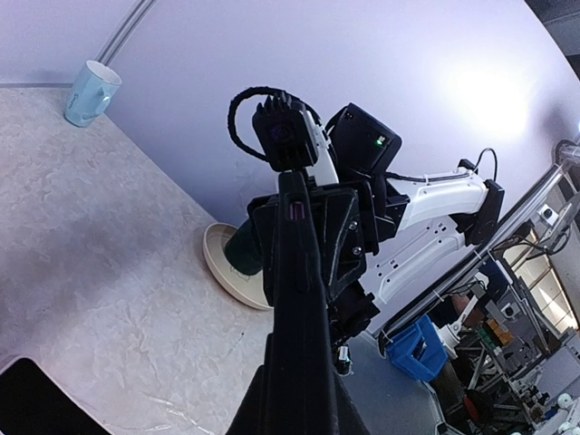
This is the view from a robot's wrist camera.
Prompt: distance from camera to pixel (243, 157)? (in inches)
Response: about 27.8 in

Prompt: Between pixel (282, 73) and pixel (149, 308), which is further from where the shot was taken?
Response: pixel (282, 73)

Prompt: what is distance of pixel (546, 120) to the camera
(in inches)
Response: about 23.9 in

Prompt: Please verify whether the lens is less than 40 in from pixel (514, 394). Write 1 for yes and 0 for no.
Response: 0

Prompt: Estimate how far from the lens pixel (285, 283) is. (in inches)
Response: about 3.0 in

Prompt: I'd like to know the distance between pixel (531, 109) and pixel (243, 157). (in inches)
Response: about 28.4 in

